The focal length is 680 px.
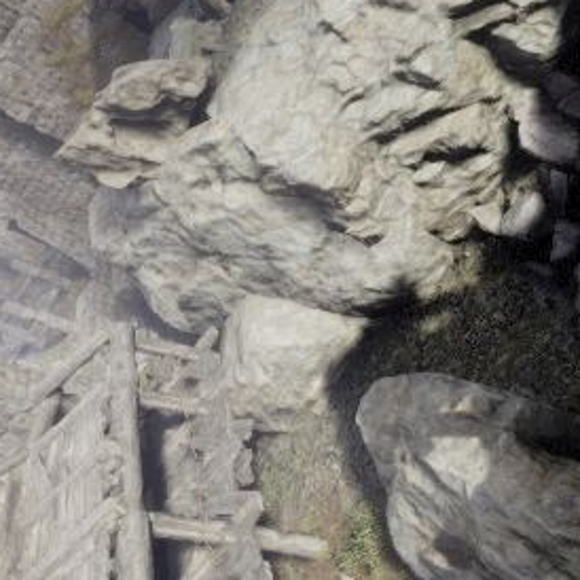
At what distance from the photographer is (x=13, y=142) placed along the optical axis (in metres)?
32.4

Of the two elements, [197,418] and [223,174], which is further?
[197,418]

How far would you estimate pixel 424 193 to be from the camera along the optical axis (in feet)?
47.4

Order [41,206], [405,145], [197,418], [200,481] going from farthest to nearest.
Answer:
[41,206] → [197,418] → [200,481] → [405,145]

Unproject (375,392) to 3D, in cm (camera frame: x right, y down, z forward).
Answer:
(156, 177, 1190)

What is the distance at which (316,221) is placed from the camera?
50.7 ft

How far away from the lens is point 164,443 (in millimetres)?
19222

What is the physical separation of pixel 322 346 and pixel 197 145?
543 cm

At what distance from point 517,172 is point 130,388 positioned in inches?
405

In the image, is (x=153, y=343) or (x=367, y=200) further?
(x=153, y=343)

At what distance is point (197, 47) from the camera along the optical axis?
18741 mm

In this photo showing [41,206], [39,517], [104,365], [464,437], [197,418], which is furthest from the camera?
[41,206]

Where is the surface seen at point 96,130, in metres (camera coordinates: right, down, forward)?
(-4.36, -3.82, 17.00)

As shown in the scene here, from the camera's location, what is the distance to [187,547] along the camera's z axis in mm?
16039

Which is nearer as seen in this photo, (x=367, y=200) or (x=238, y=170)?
(x=367, y=200)

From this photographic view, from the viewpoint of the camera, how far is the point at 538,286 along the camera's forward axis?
12.5 meters

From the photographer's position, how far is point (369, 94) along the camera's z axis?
544 inches

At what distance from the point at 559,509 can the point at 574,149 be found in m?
6.86

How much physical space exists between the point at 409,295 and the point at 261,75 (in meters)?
5.89

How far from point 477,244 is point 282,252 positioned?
4.63m

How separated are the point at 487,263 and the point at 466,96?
3.59 meters

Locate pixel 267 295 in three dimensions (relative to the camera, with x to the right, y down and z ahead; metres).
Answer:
(-0.43, 0.09, 17.95)

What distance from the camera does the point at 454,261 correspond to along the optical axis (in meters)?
15.1
